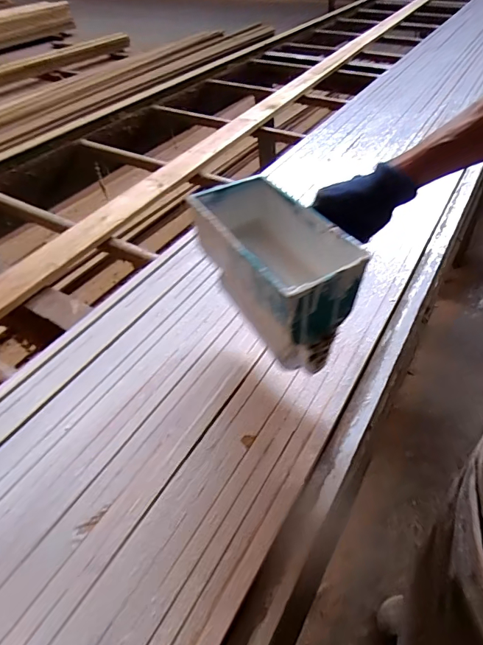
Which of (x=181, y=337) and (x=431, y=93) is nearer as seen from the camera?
(x=181, y=337)

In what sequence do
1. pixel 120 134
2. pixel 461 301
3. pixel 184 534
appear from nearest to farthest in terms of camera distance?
1. pixel 184 534
2. pixel 120 134
3. pixel 461 301

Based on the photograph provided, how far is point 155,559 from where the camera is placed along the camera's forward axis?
0.418 m

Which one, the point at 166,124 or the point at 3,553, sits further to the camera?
the point at 166,124

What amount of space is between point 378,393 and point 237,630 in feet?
0.873

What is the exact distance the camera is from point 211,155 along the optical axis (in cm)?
103.3

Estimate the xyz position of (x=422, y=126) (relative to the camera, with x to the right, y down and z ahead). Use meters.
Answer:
(0.480, -0.518, 1.009)

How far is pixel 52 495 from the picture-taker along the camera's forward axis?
1.548 ft

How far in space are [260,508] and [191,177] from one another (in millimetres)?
767

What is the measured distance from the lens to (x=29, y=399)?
556 millimetres

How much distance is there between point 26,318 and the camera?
78.3 centimetres

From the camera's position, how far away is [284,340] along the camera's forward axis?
40.5cm

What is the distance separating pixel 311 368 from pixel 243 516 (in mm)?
154

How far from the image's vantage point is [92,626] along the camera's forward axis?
39.2 cm

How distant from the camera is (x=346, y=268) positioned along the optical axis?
36.2cm

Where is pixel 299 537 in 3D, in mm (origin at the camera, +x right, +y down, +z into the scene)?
(57, 198, 423)

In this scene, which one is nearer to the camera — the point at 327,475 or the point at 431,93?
the point at 327,475

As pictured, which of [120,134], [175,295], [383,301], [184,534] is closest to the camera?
[184,534]

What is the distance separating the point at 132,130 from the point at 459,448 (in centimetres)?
148.1

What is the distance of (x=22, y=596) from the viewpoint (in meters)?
0.416

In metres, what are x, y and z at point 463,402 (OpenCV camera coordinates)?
(0.777, 0.274, 1.441)

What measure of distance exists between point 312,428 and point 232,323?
18.6 centimetres
